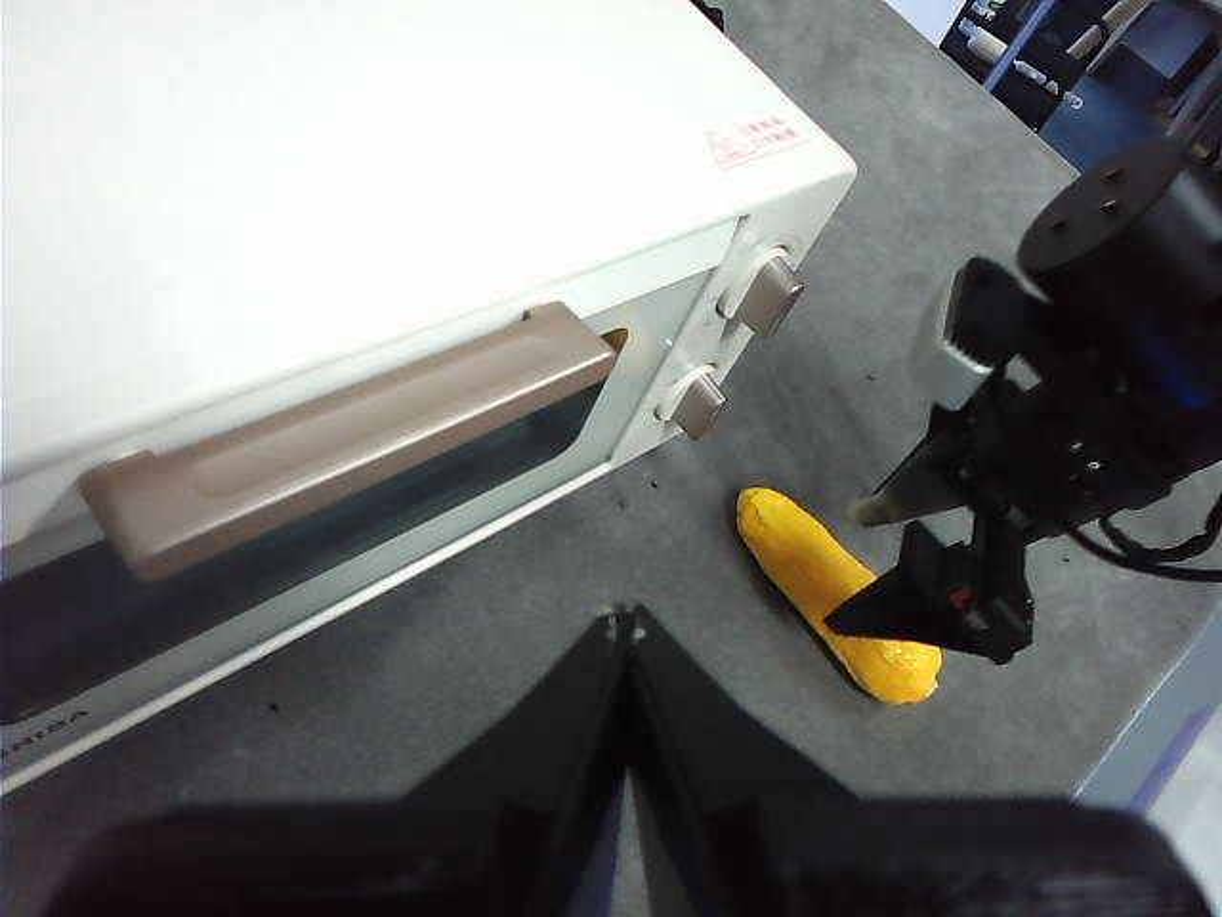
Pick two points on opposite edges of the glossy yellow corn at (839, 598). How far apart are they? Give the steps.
True span ≈ 13.5 cm
Endpoints: (746, 489), (925, 698)
Span in the image = √((925 - 746)² + (698 - 489)²) = 275 px
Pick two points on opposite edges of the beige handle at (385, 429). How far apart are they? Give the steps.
True span ≈ 13.5 cm
Endpoints: (104, 531), (611, 348)
Span in the image = √((611 - 104)² + (531 - 348)²) = 539 px
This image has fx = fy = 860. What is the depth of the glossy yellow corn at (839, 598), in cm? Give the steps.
Distance from the camera = focal length · true span / span in the image = 860 · 13.5 / 275 = 42.2 cm
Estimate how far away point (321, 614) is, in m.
0.349
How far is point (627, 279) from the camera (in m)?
0.280
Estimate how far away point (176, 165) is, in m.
0.226
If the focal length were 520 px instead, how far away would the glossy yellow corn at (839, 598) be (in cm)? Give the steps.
Distance from the camera = focal length · true span / span in the image = 520 · 13.5 / 275 = 25.5 cm
